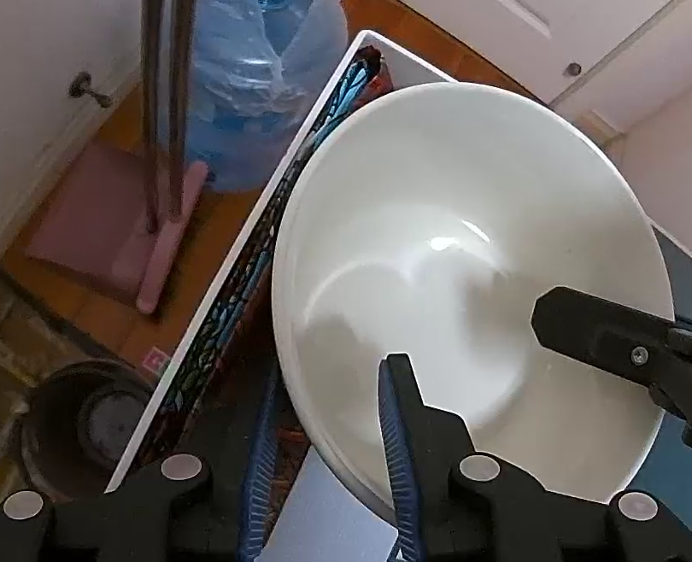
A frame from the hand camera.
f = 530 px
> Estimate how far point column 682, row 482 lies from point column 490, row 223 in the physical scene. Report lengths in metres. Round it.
About 0.14 m
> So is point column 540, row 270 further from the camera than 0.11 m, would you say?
Yes
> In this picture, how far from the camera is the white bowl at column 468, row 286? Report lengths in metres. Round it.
About 0.15 m
